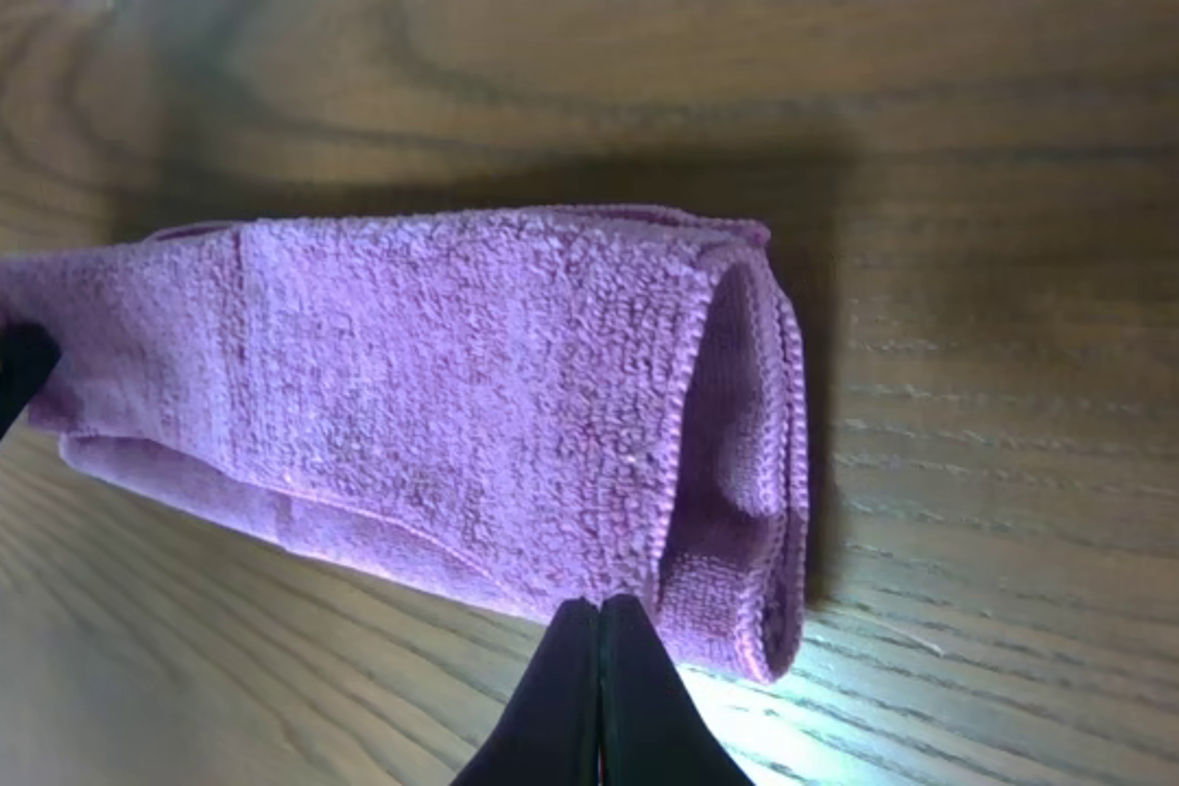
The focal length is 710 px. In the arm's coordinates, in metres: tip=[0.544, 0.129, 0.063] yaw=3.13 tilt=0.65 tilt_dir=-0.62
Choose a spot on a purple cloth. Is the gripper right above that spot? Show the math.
Purple cloth: at (472, 400)
Spot straight below the gripper: (725, 554)
Gap right in the picture ~ -0.057 m
Gap up in the picture ~ 0.028 m
Picture right, in the arm's axes = (cos(yaw), sin(yaw)) = (cos(3.13), sin(3.13)) = (-1.000, 0.012)
Picture up, in the arm's axes = (-sin(yaw), cos(yaw)) = (-0.012, -1.000)
Move = gap right * picture right + gap up * picture up = -0.057 * (-1.000, 0.012) + 0.028 * (-0.012, -1.000) = (0.057, -0.029) m
Target = tip + move = (0.544, 0.129) + (0.057, -0.029) = (0.601, 0.100) m
Length of the move = sqrt(0.057**2 + (-0.029)**2) = 0.064 m
Lined up (within 0.02 m)? 0.064 >= 0.02, so no
